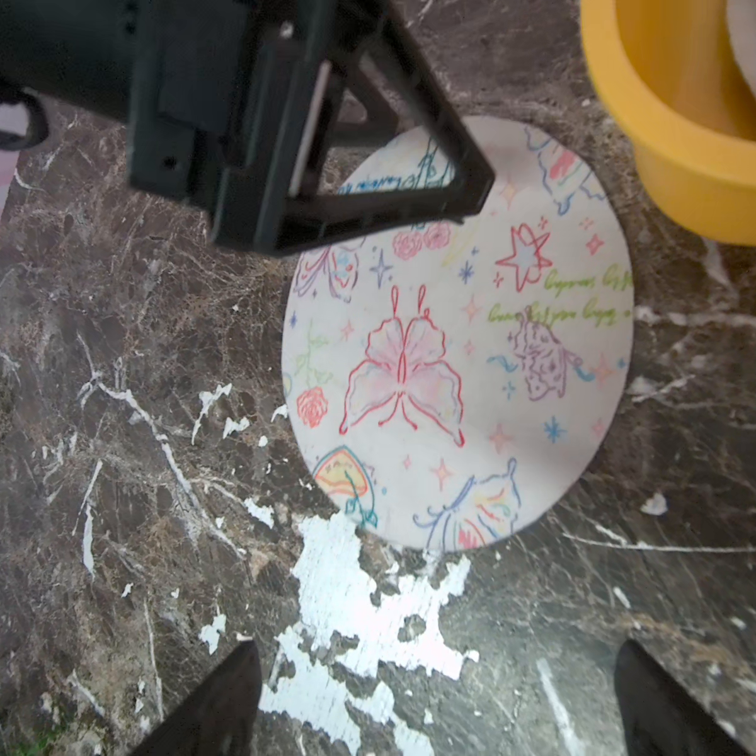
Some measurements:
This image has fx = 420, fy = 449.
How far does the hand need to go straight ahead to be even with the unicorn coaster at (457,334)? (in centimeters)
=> 11.5 centimeters
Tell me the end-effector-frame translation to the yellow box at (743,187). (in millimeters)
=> right: 58 millimeters, up: 82 millimeters, forward: 32 millimeters
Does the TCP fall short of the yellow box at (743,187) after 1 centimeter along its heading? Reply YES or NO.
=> YES
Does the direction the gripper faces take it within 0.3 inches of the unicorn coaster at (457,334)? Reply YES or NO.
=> NO
